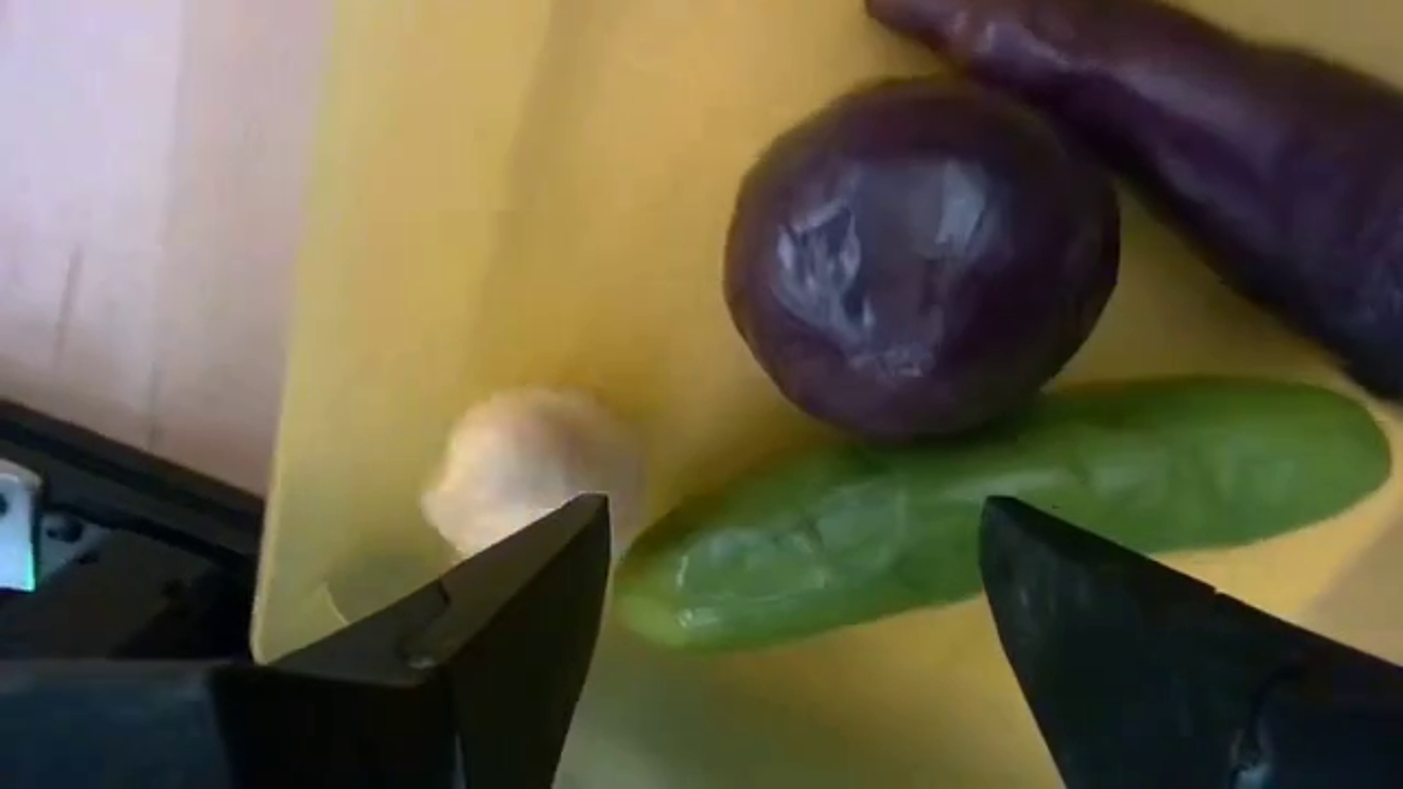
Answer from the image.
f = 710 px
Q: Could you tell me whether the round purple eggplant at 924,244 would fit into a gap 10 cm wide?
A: yep
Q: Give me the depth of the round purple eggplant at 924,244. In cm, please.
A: 10.6 cm from the camera.
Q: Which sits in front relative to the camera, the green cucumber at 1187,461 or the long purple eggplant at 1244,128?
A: The long purple eggplant is nearer.
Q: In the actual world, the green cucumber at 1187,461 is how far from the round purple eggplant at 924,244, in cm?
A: I'd say 7.1 cm.
